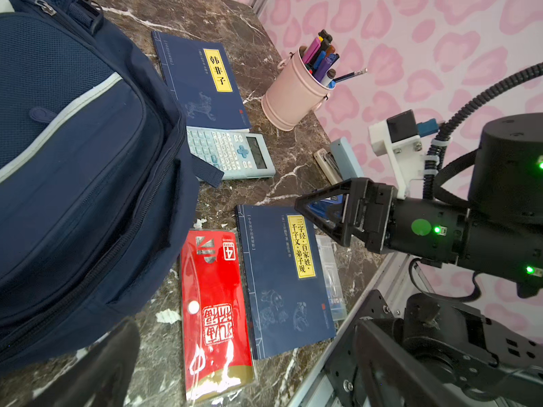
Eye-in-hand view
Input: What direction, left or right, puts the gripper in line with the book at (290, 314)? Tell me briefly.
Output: right
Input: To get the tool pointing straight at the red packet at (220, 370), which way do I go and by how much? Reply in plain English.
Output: 0.02 m to the left and 0.17 m down, then it's aligned.
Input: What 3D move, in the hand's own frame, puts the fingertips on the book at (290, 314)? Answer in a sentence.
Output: Measured from the fingertips in the end effector's frame, the book at (290, 314) lies 0.07 m to the right, 0.18 m down and 0.15 m forward.
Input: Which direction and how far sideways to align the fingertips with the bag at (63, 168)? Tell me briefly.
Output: About 0.14 m to the left, I think.
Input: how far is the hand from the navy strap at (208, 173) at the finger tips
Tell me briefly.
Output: Looks like 0.24 m.
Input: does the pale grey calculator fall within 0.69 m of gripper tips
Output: Yes
